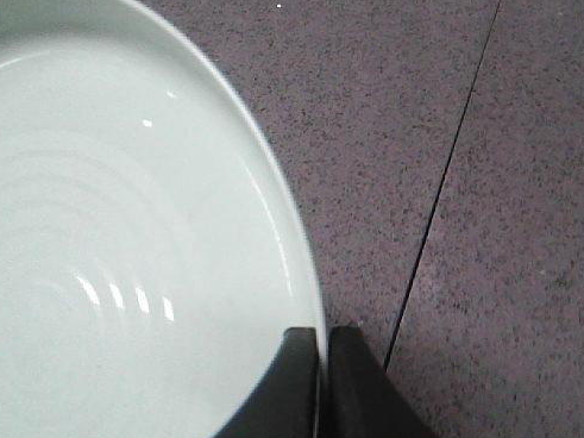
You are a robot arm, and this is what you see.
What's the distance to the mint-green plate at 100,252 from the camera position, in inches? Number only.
6
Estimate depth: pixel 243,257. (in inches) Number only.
6
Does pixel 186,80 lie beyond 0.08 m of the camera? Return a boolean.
true
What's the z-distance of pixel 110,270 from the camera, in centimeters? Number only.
16
